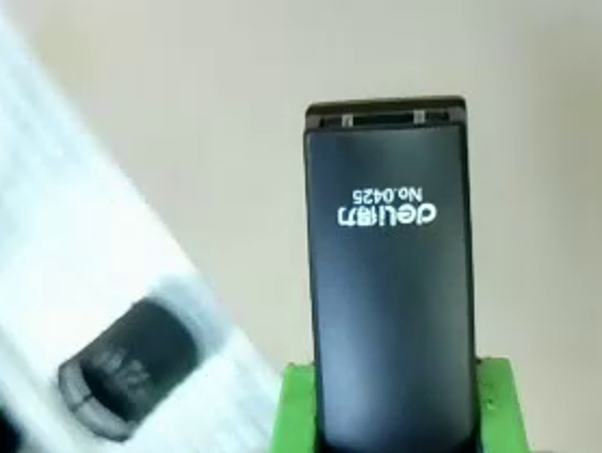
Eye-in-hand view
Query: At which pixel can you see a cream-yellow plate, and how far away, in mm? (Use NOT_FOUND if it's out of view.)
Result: NOT_FOUND
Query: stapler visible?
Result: yes
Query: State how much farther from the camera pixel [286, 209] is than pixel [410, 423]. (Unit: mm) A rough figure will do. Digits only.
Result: 246
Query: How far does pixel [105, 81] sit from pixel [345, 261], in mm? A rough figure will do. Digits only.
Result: 297
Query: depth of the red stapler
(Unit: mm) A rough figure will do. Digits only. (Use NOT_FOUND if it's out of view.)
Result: NOT_FOUND
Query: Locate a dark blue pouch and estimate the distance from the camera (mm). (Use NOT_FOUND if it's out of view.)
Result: NOT_FOUND
